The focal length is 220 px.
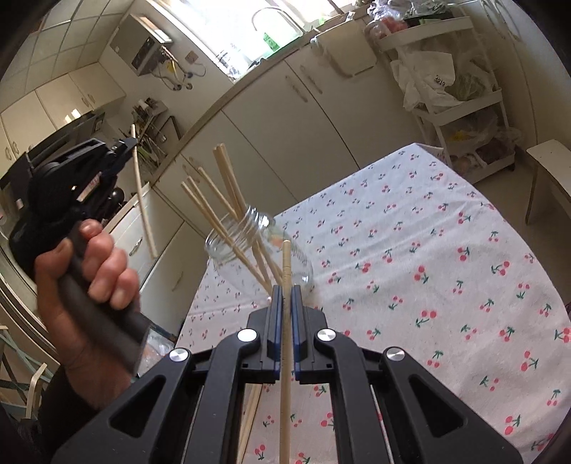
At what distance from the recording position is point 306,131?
87.9 cm

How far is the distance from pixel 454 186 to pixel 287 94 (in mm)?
810

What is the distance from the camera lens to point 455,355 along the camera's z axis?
105mm

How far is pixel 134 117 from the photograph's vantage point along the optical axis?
1.329 m

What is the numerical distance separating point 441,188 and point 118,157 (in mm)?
365

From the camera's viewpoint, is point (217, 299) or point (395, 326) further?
point (217, 299)

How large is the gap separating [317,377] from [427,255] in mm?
172

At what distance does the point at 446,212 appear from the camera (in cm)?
19.0

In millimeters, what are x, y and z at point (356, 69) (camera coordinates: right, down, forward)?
(238, -580, 560)

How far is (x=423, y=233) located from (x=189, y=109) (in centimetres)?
175.4

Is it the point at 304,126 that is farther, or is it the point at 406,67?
the point at 304,126

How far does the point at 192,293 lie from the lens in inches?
50.76

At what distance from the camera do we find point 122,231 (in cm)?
100.5

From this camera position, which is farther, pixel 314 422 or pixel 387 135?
pixel 387 135

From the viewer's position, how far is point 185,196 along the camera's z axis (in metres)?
1.274

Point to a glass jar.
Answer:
[257, 250]

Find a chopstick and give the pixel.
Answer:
(284, 357)

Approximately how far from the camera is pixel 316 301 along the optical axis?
0.236 m

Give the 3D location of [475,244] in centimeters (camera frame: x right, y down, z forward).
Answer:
(17.2, 0.5, 14.5)

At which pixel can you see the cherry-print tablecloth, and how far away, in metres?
(428,268), 0.171 metres
